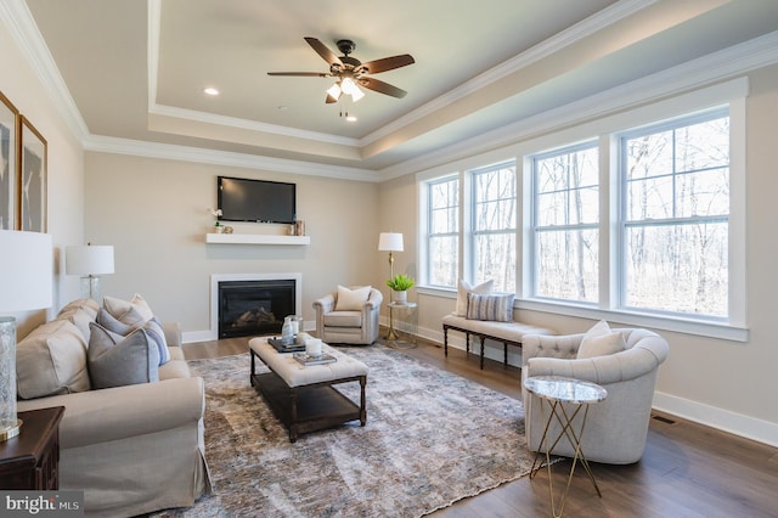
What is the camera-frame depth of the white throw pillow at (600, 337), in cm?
260.0
